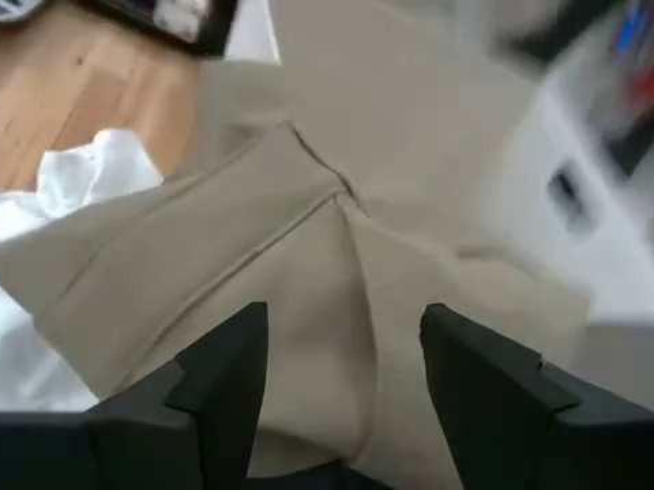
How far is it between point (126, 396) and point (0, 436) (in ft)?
0.09

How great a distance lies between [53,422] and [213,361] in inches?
1.49

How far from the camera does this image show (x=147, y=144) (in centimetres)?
43.2

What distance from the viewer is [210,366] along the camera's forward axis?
0.07 meters

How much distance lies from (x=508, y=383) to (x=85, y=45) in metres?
0.53

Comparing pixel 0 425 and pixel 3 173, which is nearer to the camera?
pixel 0 425

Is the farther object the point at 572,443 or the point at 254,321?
the point at 254,321

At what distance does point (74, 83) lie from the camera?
1.395 ft

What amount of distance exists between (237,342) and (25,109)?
425mm

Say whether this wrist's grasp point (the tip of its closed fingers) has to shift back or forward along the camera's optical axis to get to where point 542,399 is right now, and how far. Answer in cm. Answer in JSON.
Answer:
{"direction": "back", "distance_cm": 4.8}

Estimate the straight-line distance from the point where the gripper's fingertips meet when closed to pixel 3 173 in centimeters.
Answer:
37.1

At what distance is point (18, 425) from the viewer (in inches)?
1.33

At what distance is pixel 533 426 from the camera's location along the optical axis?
6.2 cm

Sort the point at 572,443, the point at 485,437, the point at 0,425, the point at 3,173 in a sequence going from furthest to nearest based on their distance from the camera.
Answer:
1. the point at 3,173
2. the point at 485,437
3. the point at 572,443
4. the point at 0,425

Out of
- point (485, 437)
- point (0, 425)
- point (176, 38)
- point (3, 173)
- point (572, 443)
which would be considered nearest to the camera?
point (0, 425)

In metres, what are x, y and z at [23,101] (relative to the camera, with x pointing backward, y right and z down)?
(-0.390, -0.277, -0.132)

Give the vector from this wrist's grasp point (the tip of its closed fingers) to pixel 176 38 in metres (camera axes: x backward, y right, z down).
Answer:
(-0.409, -0.186, -0.266)

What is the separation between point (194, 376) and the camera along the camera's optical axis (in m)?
0.07

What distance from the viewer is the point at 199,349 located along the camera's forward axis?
7.7 centimetres

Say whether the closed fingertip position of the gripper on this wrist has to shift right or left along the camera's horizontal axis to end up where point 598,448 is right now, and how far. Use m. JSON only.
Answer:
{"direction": "right", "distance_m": 0.025}

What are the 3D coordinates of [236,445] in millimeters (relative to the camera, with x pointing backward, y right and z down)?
(-76, -16, 35)

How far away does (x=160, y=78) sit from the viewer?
48.4 centimetres

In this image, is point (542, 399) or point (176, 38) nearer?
point (542, 399)

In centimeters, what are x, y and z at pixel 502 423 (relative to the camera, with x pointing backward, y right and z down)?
(-7.0, 2.8, 2.8)

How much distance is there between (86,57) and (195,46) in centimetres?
12.8

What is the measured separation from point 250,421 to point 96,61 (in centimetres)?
48.7

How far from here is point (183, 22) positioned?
0.51m
